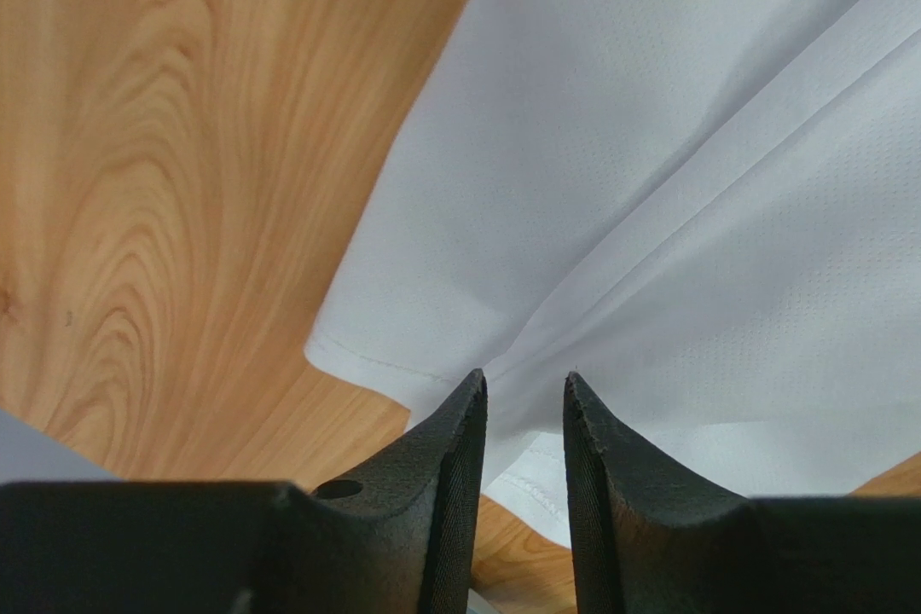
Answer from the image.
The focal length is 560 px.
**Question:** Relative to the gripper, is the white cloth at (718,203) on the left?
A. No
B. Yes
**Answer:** A. No

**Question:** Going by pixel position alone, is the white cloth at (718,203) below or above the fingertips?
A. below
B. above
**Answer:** B. above

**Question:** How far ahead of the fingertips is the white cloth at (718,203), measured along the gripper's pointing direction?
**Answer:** 1.1 inches

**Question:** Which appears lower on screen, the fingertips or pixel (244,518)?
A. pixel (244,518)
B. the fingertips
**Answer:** A. pixel (244,518)

